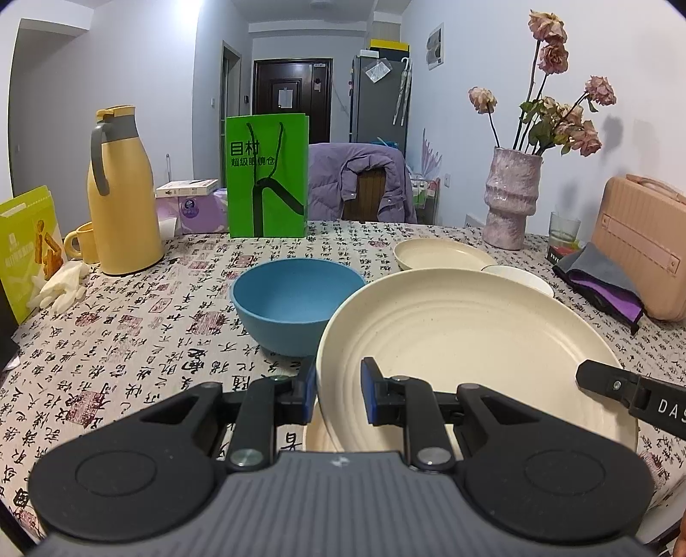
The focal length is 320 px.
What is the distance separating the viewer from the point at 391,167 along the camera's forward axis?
1302 millimetres

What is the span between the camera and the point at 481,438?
0.07 m

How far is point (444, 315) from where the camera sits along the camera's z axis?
0.723 feet

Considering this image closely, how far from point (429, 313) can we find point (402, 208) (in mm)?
1237

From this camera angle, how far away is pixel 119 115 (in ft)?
1.37

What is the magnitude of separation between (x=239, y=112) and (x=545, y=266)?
179.89 inches

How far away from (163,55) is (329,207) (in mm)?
2503

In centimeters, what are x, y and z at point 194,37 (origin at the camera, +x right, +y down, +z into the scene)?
(-133.2, -224.8, 201.4)

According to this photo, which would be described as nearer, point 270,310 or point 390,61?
point 270,310

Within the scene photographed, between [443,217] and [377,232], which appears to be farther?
[443,217]

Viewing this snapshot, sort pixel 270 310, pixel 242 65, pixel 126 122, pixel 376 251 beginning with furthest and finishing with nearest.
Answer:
pixel 242 65 > pixel 376 251 > pixel 126 122 > pixel 270 310

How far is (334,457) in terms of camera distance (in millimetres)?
63

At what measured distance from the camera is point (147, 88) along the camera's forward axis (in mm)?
2176

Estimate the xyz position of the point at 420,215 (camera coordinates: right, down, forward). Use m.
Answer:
(0.580, -0.514, 2.273)

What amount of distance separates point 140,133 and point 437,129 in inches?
105.24

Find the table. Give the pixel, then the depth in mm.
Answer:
[129, 334], 365 mm

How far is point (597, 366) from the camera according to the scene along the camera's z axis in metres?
0.15

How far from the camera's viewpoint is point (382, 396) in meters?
0.11

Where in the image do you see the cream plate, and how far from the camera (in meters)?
(472, 343), 0.207 meters
